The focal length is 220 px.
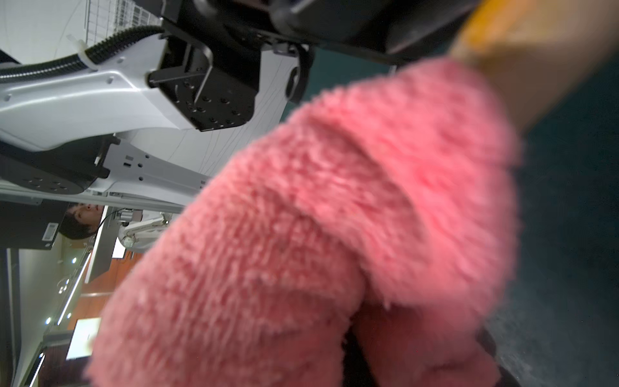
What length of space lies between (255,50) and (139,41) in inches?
3.28

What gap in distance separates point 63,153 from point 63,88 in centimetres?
10.2

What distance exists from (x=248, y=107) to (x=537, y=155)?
0.852ft

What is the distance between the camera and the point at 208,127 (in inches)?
7.83

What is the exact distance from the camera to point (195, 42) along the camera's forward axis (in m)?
0.141

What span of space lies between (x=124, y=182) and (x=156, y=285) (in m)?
0.306

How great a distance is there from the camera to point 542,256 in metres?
0.184

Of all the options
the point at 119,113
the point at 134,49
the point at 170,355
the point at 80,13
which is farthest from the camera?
the point at 80,13

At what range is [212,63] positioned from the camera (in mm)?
145

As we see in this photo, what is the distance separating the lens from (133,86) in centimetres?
16.3

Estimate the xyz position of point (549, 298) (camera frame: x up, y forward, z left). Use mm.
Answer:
(-83, 176, -190)

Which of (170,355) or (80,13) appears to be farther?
(80,13)

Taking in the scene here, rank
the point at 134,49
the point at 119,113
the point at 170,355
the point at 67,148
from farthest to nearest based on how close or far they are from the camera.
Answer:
the point at 67,148, the point at 119,113, the point at 134,49, the point at 170,355

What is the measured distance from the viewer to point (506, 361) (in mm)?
189

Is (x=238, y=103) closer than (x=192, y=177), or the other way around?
(x=238, y=103)

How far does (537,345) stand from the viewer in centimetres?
17.6

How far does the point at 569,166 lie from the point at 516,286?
0.343 feet

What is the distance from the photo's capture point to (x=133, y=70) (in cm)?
15.7

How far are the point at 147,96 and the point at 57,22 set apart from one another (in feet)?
1.723

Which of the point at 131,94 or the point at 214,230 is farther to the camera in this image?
the point at 131,94

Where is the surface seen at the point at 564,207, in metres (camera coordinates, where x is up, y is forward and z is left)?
(-0.014, 0.179, -0.206)

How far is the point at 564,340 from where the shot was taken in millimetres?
166

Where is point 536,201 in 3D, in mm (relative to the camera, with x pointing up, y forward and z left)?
(-10, 193, -197)
